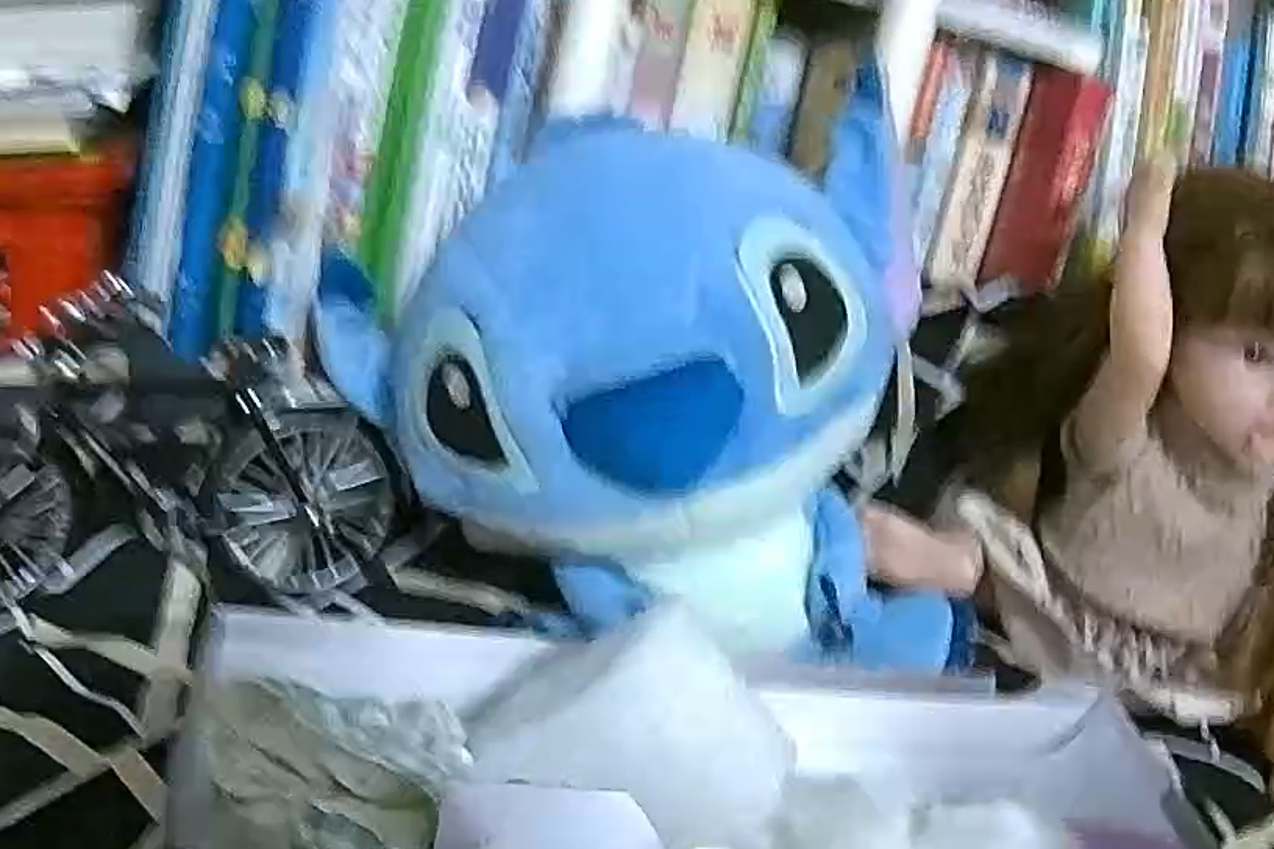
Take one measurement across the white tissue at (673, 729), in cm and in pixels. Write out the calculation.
Physical size ~ 7.1 cm
Edge pixels: (525, 670), (787, 776)
Size in pixels = sqrt((787 - 525)**2 + (776 - 670)**2) = 283 px
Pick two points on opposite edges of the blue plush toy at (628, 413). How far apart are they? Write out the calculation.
Physical size ~ 14.8 cm
Edge pixels: (400, 452), (892, 370)
Size in pixels = sqrt((892 - 400)**2 + (452 - 370)**2) = 499 px
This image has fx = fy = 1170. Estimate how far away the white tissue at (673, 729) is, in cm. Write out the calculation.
Distance from the camera = focal length * physical size / size in pixels = 1170 * 7.1 / 283 = 29.4 cm
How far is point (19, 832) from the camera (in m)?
0.282
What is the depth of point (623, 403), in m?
0.296
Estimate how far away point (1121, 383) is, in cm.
38.7
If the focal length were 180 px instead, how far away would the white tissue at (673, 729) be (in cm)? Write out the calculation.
Distance from the camera = focal length * physical size / size in pixels = 180 * 7.1 / 283 = 4.5 cm
